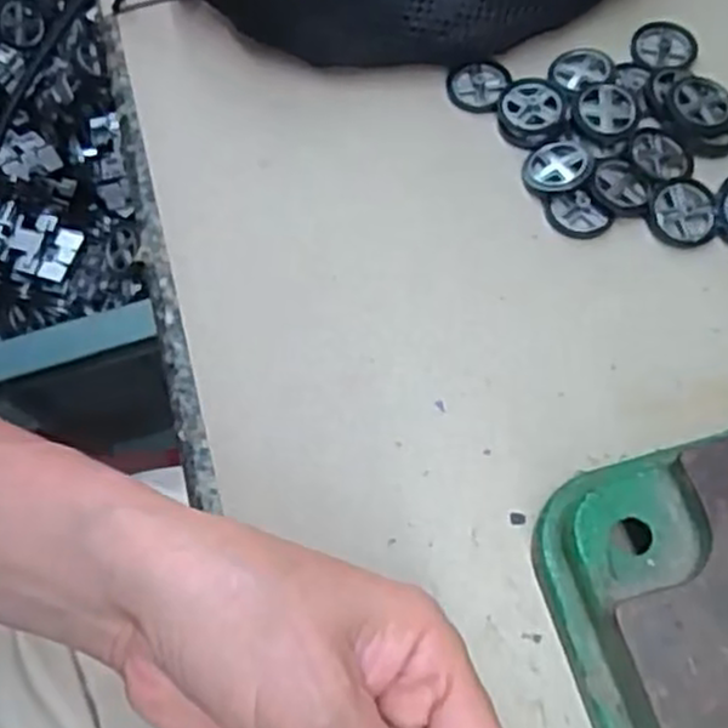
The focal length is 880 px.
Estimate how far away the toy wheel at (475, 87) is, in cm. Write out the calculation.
Edges: (445, 86), (511, 86)
True size ≈ 2.8 cm
Apparent size = 511 − 445 = 66 px
Depth = focal length × true size ÷ apparent size = 880 × 2.8 ÷ 66 = 37.3 cm
